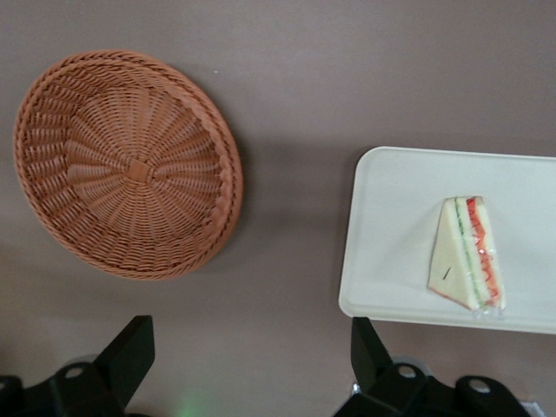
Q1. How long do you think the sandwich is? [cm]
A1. 14.3

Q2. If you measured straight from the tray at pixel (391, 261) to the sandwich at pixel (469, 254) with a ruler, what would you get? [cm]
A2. 10.8

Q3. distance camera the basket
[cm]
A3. 45.6

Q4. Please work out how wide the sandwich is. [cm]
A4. 9.0

